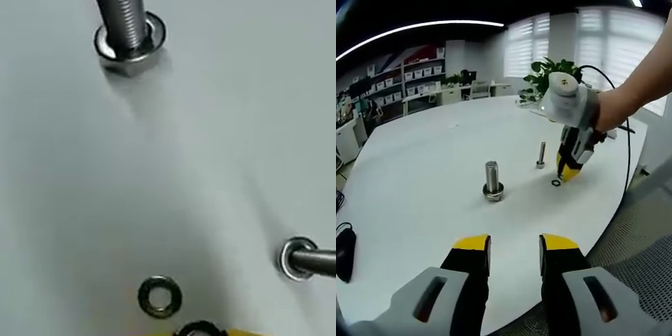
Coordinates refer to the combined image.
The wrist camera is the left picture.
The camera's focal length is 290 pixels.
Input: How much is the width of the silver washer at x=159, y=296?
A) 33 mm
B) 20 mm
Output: B
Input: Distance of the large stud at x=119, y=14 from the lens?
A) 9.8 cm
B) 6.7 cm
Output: A
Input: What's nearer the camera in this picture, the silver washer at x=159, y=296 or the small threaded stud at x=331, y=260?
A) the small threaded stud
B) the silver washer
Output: A
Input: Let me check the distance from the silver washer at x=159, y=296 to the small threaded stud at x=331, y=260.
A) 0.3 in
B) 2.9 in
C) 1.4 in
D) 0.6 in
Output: B
